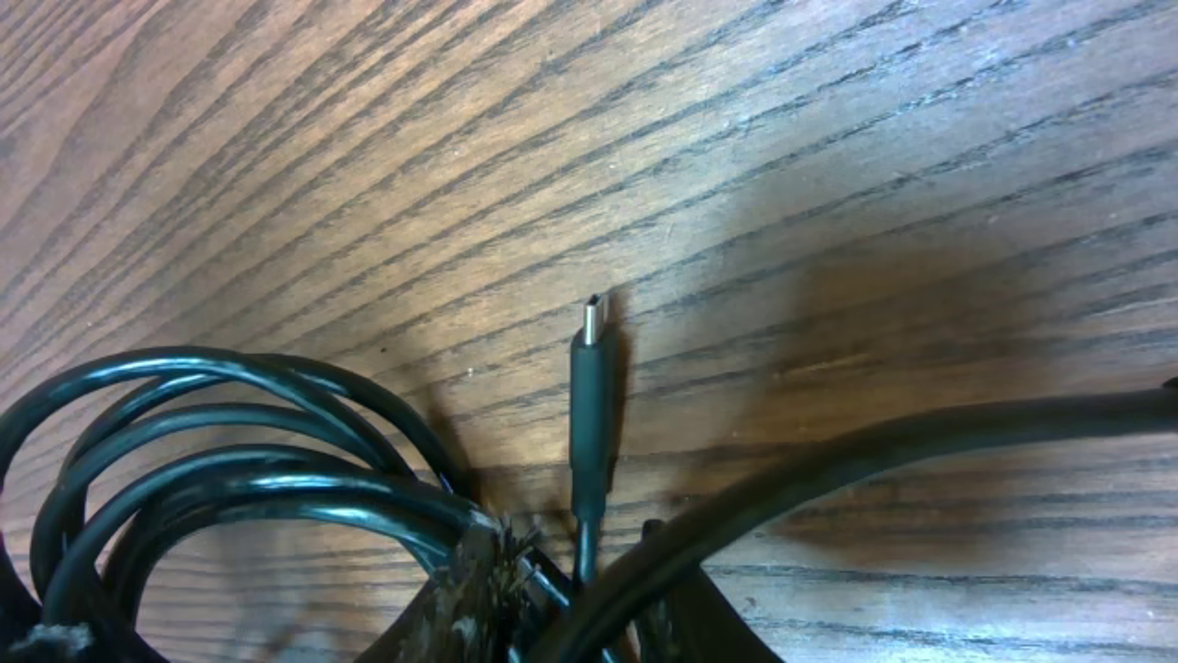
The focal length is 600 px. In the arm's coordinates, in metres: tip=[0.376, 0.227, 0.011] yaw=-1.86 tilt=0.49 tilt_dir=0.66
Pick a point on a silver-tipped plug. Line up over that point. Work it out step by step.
Silver-tipped plug: at (589, 389)
Spot straight below the gripper: (624, 499)
Gap right in the image ≈ -0.005 m
Gap up in the image ≈ 0.021 m
Image right, in the arm's axes = (cos(yaw), sin(yaw)) = (cos(-1.86), sin(-1.86)) = (-0.285, -0.958)
Image up, in the arm's axes = (-sin(yaw), cos(yaw)) = (0.958, -0.285)
Move = gap right × image right + gap up × image up = -0.005 × (-0.285, -0.958) + 0.021 × (0.958, -0.285) = (0.022, -0.001) m
New position = tip + move = (0.376, 0.227) + (0.022, -0.001) = (0.398, 0.226) m
Length of the move = √(0.022² + (-0.001)²) = 0.022 m
Lined up to begin with (within 0.02 m)? 0.022 ≥ 0.02, so no
